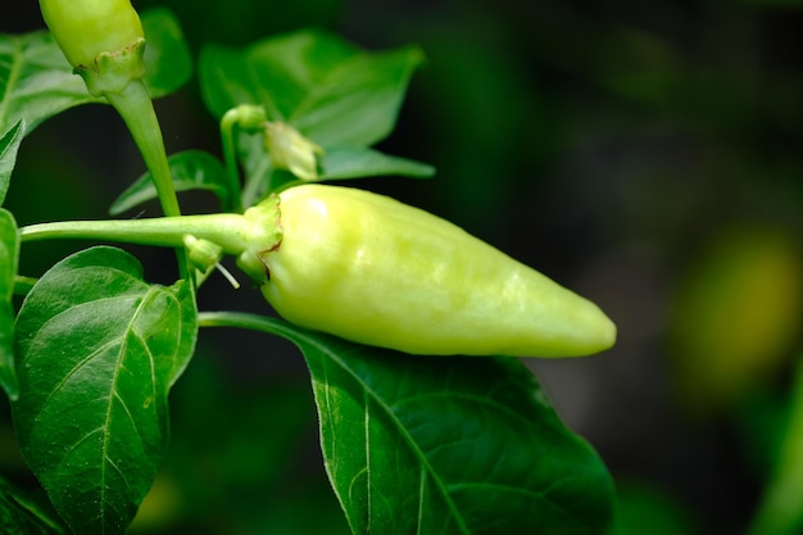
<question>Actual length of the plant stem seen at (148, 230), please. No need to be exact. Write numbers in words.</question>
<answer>one inch</answer>
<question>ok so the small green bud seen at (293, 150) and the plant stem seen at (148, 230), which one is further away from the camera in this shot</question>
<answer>the small green bud</answer>
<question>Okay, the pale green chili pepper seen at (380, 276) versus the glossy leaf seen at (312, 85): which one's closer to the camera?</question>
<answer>the pale green chili pepper</answer>
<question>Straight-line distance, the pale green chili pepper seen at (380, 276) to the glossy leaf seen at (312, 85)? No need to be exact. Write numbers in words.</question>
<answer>two inches</answer>
